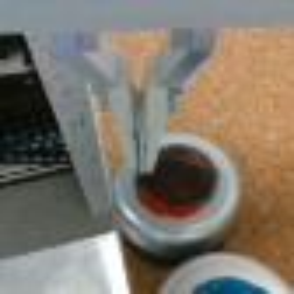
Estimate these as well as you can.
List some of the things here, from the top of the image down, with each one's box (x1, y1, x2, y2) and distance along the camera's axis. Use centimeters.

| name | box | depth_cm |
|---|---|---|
| gray metal bar | [28, 35, 112, 214] | 106.0 |
| black keyboard | [0, 91, 70, 164] | 172.6 |
| white round container | [112, 133, 238, 259] | 17.6 |
| silver metal plate | [0, 231, 130, 294] | 63.5 |
| white round container | [158, 252, 294, 294] | 16.1 |

